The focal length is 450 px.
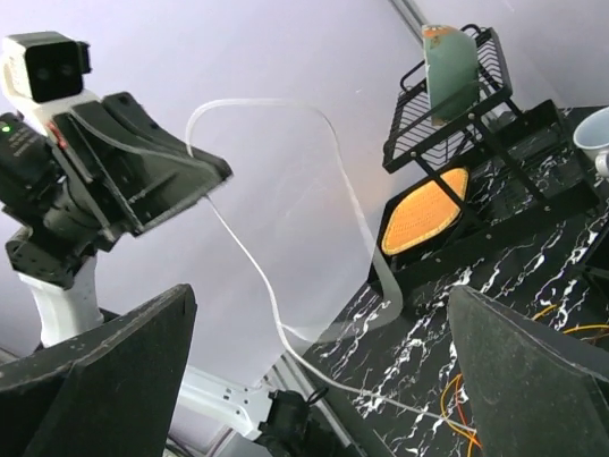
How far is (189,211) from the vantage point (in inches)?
34.88

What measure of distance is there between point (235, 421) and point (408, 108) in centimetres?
68.9

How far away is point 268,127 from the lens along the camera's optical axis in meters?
0.90

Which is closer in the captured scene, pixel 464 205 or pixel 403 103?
pixel 464 205

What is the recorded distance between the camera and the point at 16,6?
0.74m

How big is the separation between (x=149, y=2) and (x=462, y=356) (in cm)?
85.6

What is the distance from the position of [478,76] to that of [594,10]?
0.21m

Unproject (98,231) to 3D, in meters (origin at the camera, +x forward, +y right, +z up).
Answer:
(0.387, -0.176, -0.003)

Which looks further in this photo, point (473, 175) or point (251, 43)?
point (473, 175)

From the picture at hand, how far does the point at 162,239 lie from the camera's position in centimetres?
88.1

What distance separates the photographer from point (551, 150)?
0.80 metres

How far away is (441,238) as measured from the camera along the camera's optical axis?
32.65 inches

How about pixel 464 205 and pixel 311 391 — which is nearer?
pixel 464 205

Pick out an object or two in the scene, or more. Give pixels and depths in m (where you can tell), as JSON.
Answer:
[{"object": "orange tray", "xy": [424, 210], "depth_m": 0.899}, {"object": "white cable", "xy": [265, 279]}, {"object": "dish rack", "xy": [497, 100], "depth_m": 0.553}]

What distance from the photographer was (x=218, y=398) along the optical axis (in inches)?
25.23

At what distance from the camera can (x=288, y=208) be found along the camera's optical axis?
0.95 metres

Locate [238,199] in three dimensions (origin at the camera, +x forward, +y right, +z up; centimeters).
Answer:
(91.3, -13.3, 6.0)

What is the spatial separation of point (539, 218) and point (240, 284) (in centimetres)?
58.8
